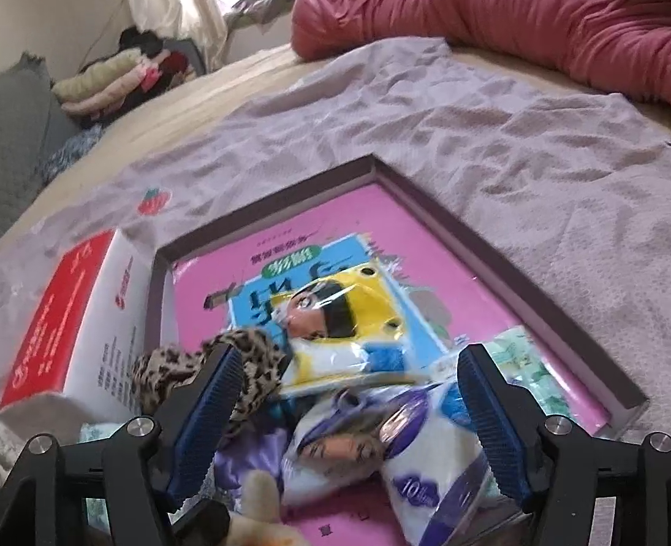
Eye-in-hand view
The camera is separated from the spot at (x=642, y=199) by 217 mm.
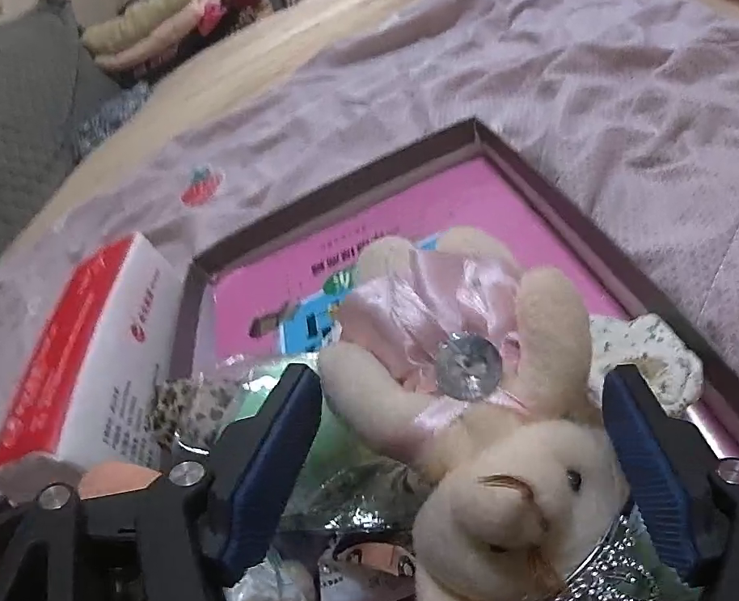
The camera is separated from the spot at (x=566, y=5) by 474 mm.
